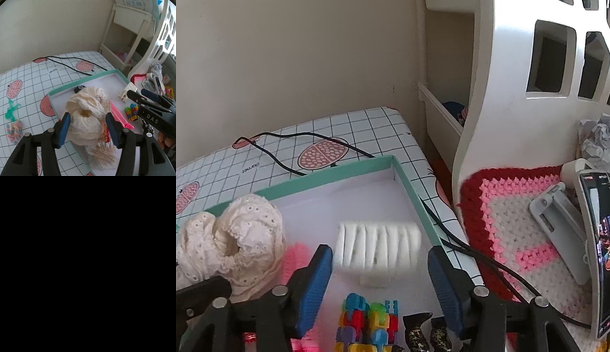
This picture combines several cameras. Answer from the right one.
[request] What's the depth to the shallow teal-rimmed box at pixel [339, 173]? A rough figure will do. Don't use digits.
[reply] two hundred four millimetres
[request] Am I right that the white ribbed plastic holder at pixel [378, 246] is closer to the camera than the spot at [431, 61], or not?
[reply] yes
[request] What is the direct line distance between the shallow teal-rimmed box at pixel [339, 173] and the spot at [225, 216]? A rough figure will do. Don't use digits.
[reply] one hundred fourteen millimetres
